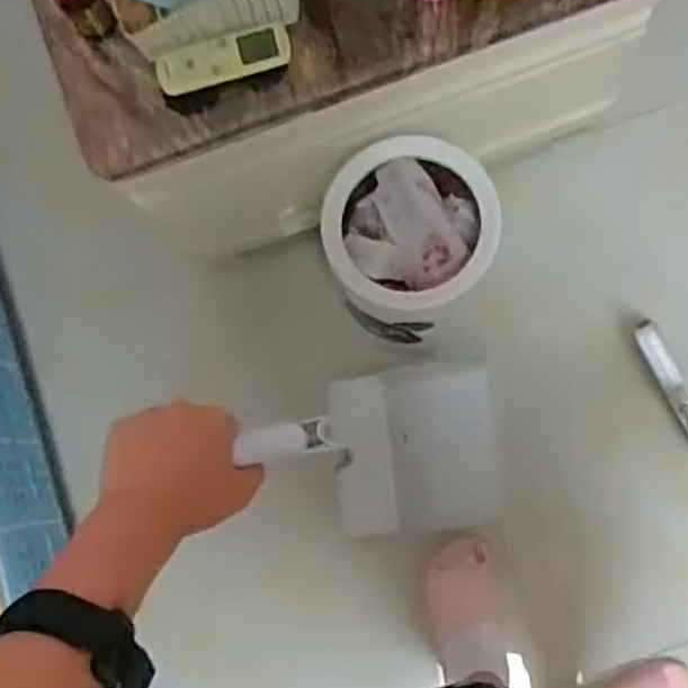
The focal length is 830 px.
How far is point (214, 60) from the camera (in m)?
0.862
